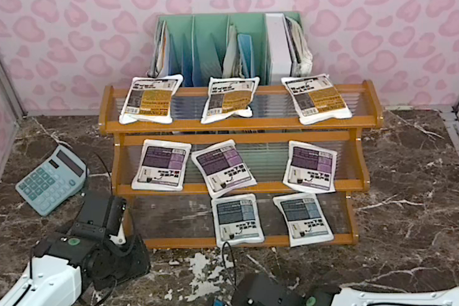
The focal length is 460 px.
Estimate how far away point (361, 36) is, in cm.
111.4
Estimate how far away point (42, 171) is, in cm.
109.6
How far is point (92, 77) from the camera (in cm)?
118.8
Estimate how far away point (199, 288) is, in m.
0.93
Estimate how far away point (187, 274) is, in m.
0.94
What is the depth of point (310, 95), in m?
0.83
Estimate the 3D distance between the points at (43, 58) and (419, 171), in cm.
95.9
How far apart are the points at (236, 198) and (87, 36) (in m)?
0.52
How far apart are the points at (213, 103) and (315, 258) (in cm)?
40.1
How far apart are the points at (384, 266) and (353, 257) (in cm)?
6.4
